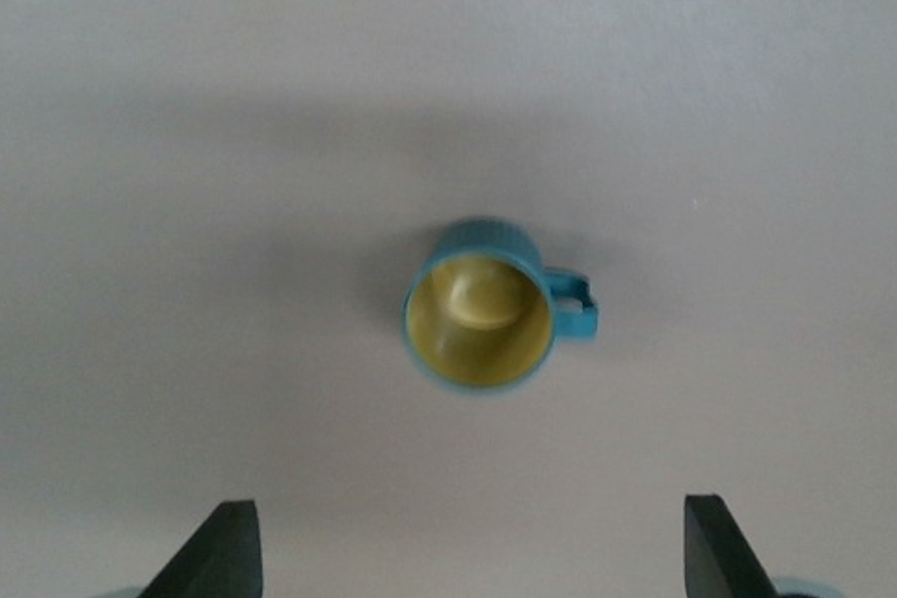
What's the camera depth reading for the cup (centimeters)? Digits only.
47.0
